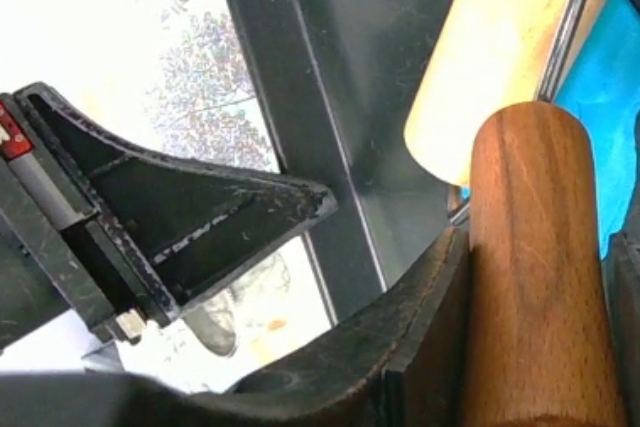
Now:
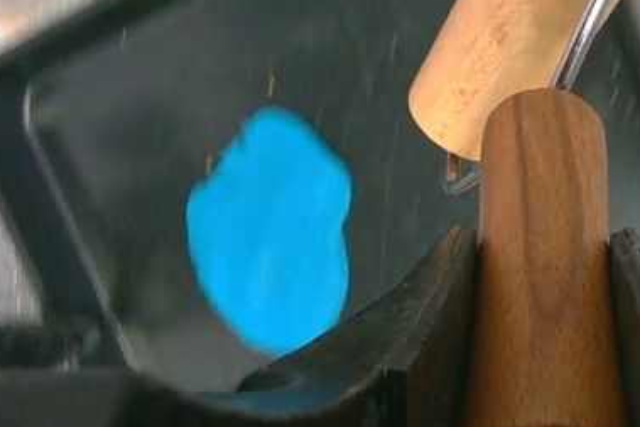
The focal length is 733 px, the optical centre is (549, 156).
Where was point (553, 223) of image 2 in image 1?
moved
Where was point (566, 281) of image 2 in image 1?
moved
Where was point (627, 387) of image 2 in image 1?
on the gripper
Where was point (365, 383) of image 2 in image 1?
on the gripper
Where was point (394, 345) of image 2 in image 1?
on the gripper
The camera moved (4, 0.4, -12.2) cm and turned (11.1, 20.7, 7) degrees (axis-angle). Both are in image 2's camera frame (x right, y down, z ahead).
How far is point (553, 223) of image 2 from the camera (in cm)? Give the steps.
Same point in image 1: it moved, so can't triangulate
Depth ~ 13.2 cm
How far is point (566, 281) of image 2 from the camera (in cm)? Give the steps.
Same point in image 1: it moved, so can't triangulate
Depth ~ 12.3 cm
